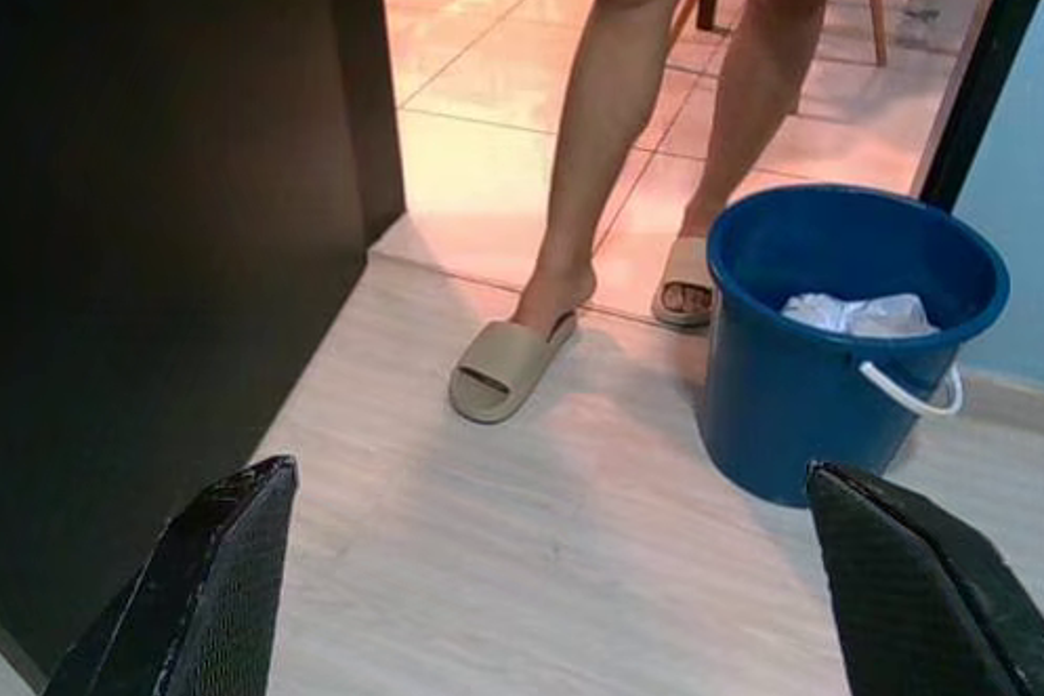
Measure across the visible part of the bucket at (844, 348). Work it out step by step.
True span ≈ 22.4 cm
Endpoints: (711, 338), (956, 357)
Apparent span = √((956 - 711)² + (357 - 338)²) = 246 px
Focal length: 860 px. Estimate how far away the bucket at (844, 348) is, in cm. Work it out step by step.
Distance from the camera = focal length · true span / apparent span = 860 · 22.4 / 246 = 78.3 cm
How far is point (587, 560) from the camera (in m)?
0.898
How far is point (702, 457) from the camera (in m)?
0.993
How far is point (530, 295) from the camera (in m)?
1.088
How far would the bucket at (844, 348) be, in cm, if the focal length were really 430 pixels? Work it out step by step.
Distance from the camera = focal length · true span / apparent span = 430 · 22.4 / 246 = 39.2 cm
